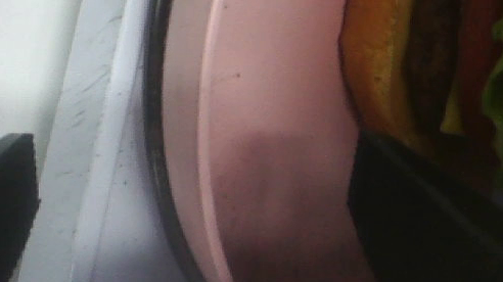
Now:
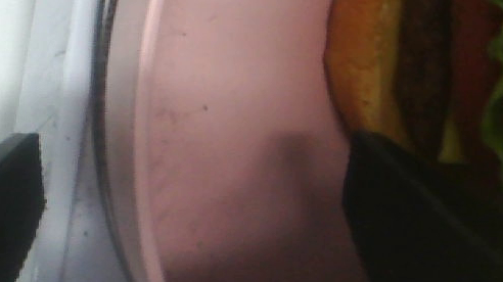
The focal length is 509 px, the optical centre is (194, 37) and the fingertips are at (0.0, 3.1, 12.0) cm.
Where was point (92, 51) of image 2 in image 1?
[148, 16]
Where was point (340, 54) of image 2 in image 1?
[356, 36]
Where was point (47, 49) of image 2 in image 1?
[101, 17]
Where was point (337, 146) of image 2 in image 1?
[346, 122]
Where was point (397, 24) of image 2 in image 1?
[410, 8]
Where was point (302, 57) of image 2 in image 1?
[320, 38]
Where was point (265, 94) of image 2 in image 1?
[288, 68]
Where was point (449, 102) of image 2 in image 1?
[453, 79]
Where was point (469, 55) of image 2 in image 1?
[475, 36]
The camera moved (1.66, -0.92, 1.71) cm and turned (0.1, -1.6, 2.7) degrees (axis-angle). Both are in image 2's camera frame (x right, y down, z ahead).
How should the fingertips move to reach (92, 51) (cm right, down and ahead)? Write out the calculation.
Match in image 1: (148, 16)
Lens distortion: small
With the camera's turn undone = (148, 16) rotated by (-0.1, 1.6, -2.7) degrees = (161, 19)
Parallax in x = 161 - 92 = 69 px
Pixels from centre = 161 - 194 = -33 px
Depth = (focal length * move right - pixels from centre * move ahead) / parallax = (509 * 1.66 - (-33) * 1.71) / 69 = (844.94 - (-56.43)) / 69 = 901.37 / 69 = 13.1 cm
Right of the camera = (x - centre x) * depth / focal length = (92 - 194) * 13.1 / 509 = -2.6 cm
Down from the camera = (y - centre y) * depth / focal length = (51 - 37) * 13.1 / 509 = 0.4 cm
Offset = (right, down, depth) - fingertips = (-2.6, 0.4, 13.1) - (0.0, 3.1, 12.0) = (-2.6, -2.7, 1.1) cm
Is that point where the fingertips would close? no
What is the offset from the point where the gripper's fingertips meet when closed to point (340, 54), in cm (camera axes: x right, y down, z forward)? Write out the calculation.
Match in image 1: (356, 36)
Lens distortion: small
With the camera's turn undone = (356, 36) rotated by (-0.1, 1.6, -2.7) degrees = (372, 29)
Parallax in x = 372 - 340 = 32 px
Pixels from centre = 372 - 194 = 178 px
Depth = (focal length * move right - pixels from centre * move ahead) / parallax = (509 * 1.66 - 178 * 1.71) / 32 = (844.94 - 304.38) / 32 = 540.56 / 32 = 16.9 cm
Right of the camera = (x - centre x) * depth / focal length = (340 - 194) * 16.9 / 509 = 4.8 cm
Down from the camera = (y - centre y) * depth / focal length = (54 - 37) * 16.9 / 509 = 0.6 cm
Offset = (right, down, depth) - fingertips = (4.8, 0.6, 16.9) - (0.0, 3.1, 12.0) = (4.8, -2.5, 4.9) cm
Is that point where the fingertips would close? no
